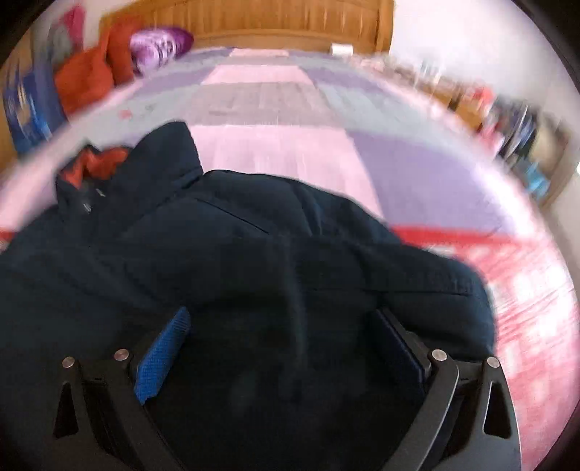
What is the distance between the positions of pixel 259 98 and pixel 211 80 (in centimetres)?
27.7

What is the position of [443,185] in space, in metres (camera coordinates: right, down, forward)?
(0.237, -0.088, 0.260)

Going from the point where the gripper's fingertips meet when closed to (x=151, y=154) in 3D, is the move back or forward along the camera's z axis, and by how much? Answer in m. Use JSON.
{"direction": "forward", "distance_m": 0.038}

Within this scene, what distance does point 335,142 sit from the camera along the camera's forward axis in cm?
29.1

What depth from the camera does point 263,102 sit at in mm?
380

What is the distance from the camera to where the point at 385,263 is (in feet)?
0.41

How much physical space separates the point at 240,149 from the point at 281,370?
264 mm

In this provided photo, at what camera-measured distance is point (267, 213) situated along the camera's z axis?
162 mm

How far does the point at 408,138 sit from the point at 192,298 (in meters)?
0.43

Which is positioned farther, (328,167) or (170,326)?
(328,167)

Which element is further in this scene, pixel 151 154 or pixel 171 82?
pixel 171 82

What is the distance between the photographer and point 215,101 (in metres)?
0.39

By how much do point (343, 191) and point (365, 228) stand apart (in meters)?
0.08

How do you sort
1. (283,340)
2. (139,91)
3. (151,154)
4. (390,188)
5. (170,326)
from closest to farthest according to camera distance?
(170,326) < (283,340) < (151,154) < (390,188) < (139,91)

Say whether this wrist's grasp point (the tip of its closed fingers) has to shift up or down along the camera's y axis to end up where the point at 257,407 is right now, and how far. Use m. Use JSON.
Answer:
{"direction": "down", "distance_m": 0.038}

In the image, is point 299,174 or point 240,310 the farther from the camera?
point 299,174

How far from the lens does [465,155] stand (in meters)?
0.35

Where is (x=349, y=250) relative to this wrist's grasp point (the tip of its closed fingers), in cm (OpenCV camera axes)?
(3.9, -3.3, 0.3)

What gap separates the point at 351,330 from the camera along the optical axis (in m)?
0.11

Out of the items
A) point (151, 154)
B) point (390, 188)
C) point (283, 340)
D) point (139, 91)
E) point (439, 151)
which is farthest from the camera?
point (139, 91)

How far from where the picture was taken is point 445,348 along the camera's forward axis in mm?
98

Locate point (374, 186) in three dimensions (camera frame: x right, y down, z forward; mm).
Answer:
(107, -69, 241)

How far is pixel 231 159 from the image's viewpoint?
25.8 centimetres

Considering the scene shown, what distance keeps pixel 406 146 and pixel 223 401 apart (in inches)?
16.11

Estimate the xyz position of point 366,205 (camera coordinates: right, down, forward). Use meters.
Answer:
(0.087, -0.042, 0.222)

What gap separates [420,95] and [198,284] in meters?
1.03

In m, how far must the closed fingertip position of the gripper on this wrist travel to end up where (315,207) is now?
0.08
